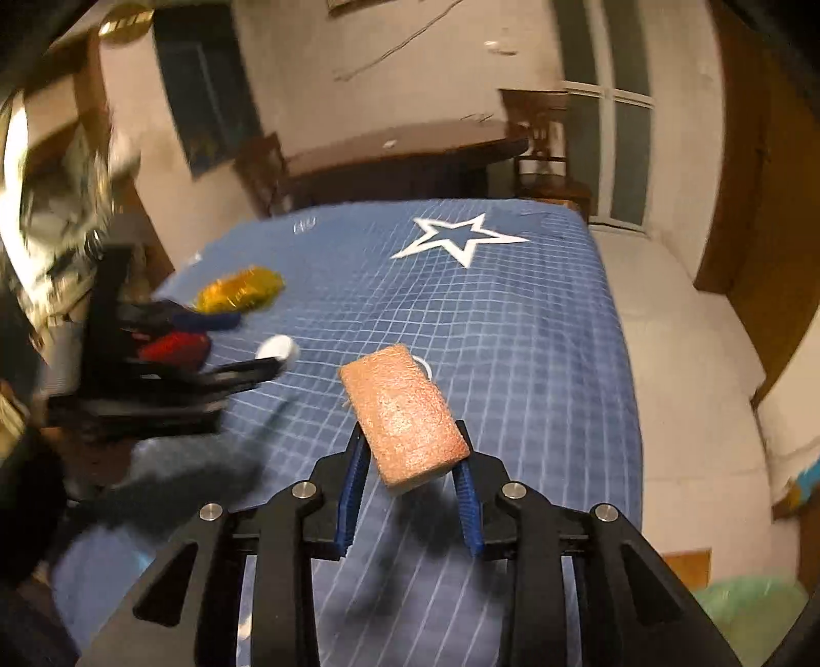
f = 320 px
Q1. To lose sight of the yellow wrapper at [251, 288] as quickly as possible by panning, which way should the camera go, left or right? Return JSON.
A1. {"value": "right"}

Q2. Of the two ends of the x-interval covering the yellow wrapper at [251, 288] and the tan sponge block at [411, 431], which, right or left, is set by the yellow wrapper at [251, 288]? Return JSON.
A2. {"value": "left"}

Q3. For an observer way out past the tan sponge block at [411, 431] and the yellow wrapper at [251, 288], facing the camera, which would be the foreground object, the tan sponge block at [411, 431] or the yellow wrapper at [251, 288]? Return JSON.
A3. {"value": "the yellow wrapper"}

